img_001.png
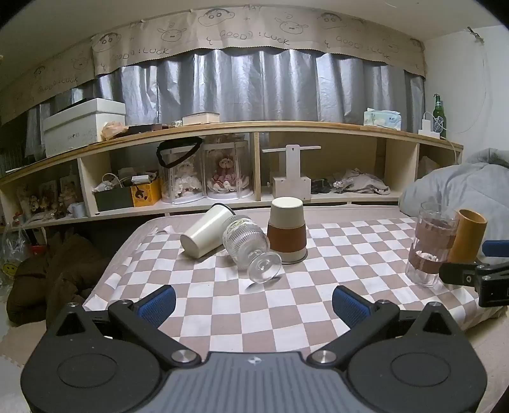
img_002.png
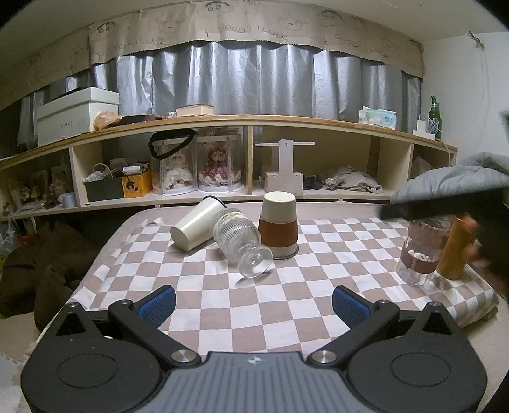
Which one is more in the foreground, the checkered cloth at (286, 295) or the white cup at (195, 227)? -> the checkered cloth
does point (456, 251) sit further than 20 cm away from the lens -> yes
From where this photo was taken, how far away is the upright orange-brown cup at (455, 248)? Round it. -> around 32 cm
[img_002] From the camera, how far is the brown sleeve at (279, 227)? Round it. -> around 40 cm
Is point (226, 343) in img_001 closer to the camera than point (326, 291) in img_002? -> yes
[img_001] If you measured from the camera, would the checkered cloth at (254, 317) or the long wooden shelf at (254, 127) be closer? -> the checkered cloth
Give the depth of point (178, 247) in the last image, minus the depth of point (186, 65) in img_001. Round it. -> -43 cm
